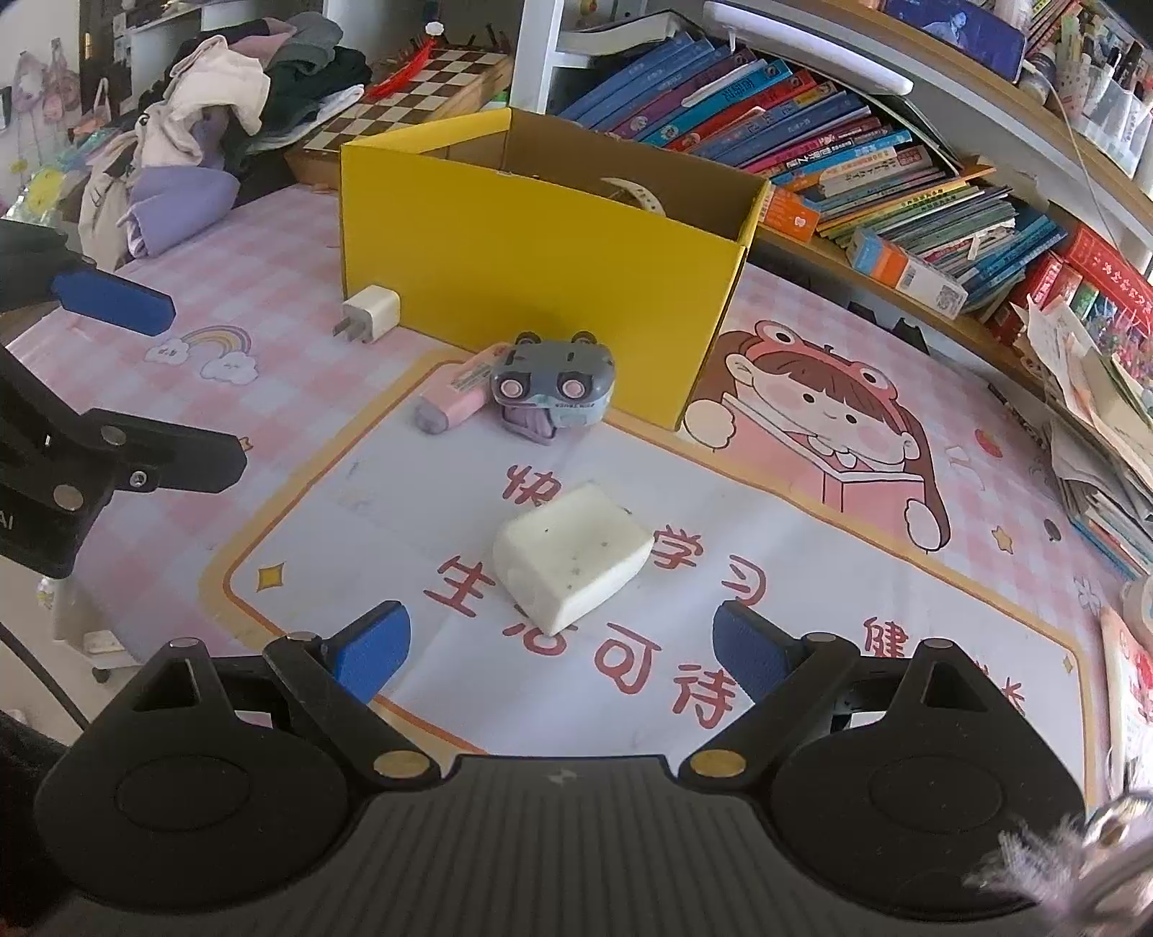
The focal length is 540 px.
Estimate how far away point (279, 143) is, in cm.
47.7
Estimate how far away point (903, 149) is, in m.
0.434
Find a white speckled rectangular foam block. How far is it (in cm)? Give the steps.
Position in the image: (570, 566)
Opposite edges: (508, 594), (628, 512)
Span in the image = sqrt((628 - 508)^2 + (594 - 512)^2) = 145 px
Physical span: about 5.9 cm
Depth = focal length * physical span / span in the image = 540 * 5.9 / 145 = 22.0 cm
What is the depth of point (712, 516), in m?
0.268
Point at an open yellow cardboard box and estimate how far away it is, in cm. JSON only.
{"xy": [541, 246], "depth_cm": 25.8}
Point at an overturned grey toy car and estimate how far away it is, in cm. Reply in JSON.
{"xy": [552, 393], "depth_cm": 25.5}
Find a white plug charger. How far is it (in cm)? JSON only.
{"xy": [372, 318], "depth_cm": 30.4}
